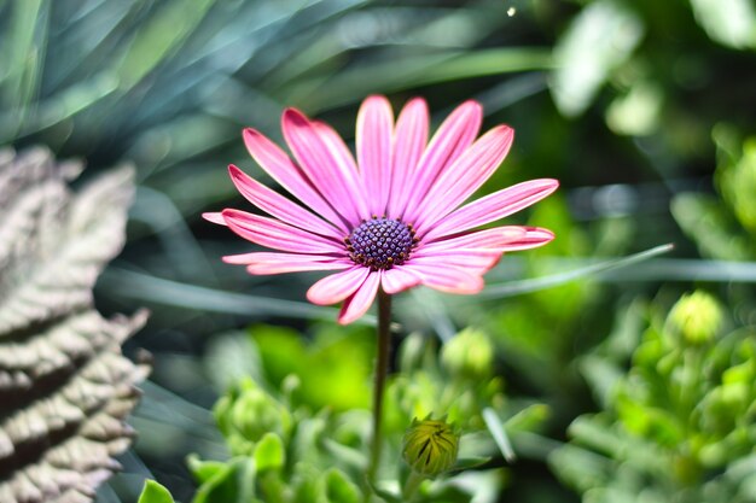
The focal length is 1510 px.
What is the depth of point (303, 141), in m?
0.266
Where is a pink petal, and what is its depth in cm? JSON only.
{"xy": [493, 208], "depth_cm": 25.0}
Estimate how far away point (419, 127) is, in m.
0.270
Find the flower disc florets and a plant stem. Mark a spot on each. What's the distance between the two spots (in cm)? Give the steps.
Flower disc florets: at (381, 243), depth: about 26.2 cm
Plant stem: at (379, 379), depth: about 24.9 cm
Gap in the image plane: about 2.2 cm
Depth gap = 26.2 - 24.9 = 1.3 cm
Straight-line distance = sqrt(gap in the image plane^2 + depth gap^2) = sqrt(2.2^2 + 1.3^2) = 2.6 cm
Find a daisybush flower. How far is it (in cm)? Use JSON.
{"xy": [383, 205], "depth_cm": 27.4}
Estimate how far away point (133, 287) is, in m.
0.361
